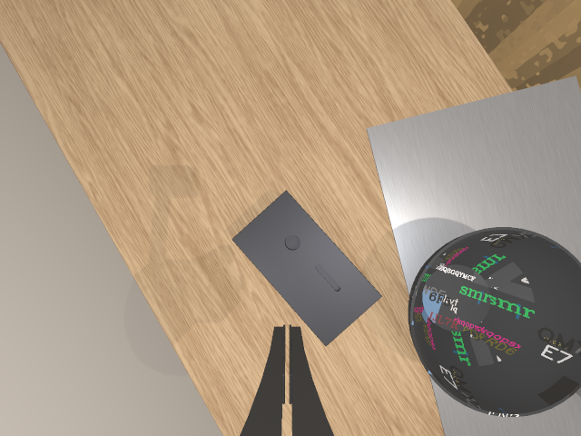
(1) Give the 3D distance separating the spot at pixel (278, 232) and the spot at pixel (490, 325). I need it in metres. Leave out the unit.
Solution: 0.25
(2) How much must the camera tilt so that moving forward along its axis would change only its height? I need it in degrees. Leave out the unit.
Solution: 3
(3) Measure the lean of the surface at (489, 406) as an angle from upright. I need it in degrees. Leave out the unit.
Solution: 13
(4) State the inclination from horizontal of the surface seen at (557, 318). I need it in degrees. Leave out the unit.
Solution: 64
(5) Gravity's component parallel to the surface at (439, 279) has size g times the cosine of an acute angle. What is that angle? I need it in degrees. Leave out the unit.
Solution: 90
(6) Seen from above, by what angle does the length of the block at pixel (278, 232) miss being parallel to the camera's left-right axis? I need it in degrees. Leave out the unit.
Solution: 48
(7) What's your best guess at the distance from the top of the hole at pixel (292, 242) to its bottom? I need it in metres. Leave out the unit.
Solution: 0.01
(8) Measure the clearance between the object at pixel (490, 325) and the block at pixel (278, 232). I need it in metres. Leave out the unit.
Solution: 0.02
